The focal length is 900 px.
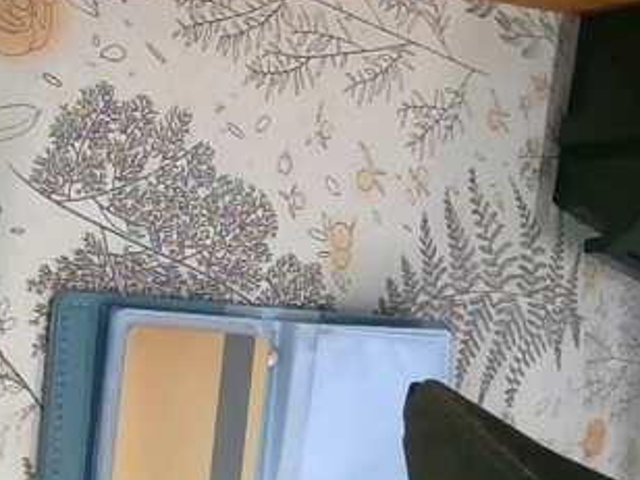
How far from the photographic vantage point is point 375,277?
0.331 metres

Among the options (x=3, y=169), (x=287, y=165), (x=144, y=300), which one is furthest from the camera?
(x=287, y=165)

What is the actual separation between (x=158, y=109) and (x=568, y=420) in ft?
0.884

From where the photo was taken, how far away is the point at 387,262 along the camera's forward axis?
0.337 metres

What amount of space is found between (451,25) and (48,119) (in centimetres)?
19.0

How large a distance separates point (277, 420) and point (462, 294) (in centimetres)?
12.2

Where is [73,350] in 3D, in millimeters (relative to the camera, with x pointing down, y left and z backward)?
(29, 66, -232)

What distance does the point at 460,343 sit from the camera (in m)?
0.371

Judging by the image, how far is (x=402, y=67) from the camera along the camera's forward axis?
34.4 cm

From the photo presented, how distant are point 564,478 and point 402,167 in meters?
0.248

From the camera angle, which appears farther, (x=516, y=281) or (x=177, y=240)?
(x=516, y=281)

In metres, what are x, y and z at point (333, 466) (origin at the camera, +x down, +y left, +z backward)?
(0.073, -0.004, -0.289)

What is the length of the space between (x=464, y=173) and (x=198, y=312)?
0.152 m

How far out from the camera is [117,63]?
0.817 ft

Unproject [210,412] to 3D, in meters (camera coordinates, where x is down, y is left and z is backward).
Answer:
(0.051, 0.032, -0.258)

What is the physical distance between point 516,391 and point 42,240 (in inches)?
9.58

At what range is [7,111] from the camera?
0.733 feet

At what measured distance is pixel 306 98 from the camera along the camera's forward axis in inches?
12.04

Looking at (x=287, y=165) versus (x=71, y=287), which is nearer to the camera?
(x=71, y=287)

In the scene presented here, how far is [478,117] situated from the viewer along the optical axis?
15.00 inches

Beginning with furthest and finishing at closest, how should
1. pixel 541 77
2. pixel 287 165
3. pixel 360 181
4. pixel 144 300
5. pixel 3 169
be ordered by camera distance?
pixel 541 77 > pixel 360 181 > pixel 287 165 > pixel 144 300 > pixel 3 169

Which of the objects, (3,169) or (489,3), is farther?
(489,3)

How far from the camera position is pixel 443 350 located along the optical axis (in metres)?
0.317
